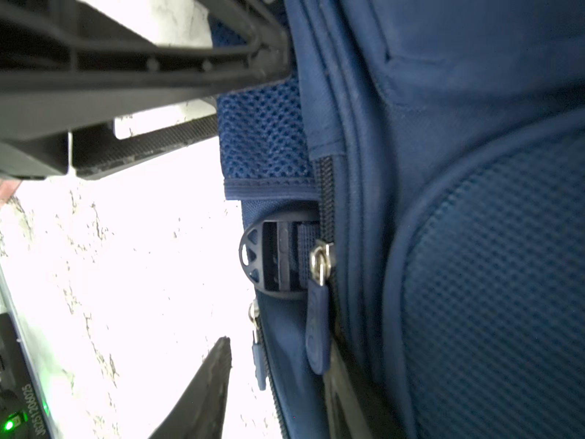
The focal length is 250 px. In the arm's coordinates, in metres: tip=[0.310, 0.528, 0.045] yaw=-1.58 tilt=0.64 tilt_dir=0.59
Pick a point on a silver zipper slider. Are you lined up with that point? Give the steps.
Silver zipper slider: pixel (322, 256)
Going straight down, the gripper lands at: (303, 329)
Offset right in the picture ≈ 0.017 m
Offset up in the picture ≈ 0.037 m
Picture right, in the arm's axes = (cos(yaw), sin(yaw)) = (cos(-1.58), sin(-1.58)) = (-0.009, -1.000)
Picture up, in the arm's axes = (-sin(yaw), cos(yaw)) = (1.000, -0.009)
Move = offset right × picture right + offset up × picture up = 0.017 × (-0.009, -1.000) + 0.037 × (1.000, -0.009) = (0.037, -0.017) m
Target = tip + move = (0.310, 0.528) + (0.037, -0.017) = (0.347, 0.511) m
Length of the move = √(0.037² + (-0.017)²) = 0.041 m
Lined up (within 0.02 m)? 0.041 ≥ 0.02, so no
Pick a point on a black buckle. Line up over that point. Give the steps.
Black buckle: pixel (268, 238)
Going straight down, the gripper lands at: (303, 329)
Offset right in the picture ≈ -0.005 m
Offset up in the picture ≈ 0.043 m
Picture right, in the arm's axes = (cos(yaw), sin(yaw)) = (cos(-1.58), sin(-1.58)) = (-0.009, -1.000)
Picture up, in the arm's axes = (-sin(yaw), cos(yaw)) = (1.000, -0.009)
Move = offset right × picture right + offset up × picture up = -0.005 × (-0.009, -1.000) + 0.043 × (1.000, -0.009) = (0.043, 0.005) m
Target = tip + move = (0.310, 0.528) + (0.043, 0.005) = (0.353, 0.533) m
Length of the move = √(0.043² + 0.005²) = 0.043 m
Already lined up (within 0.02 m)? 0.043 ≥ 0.02, so no
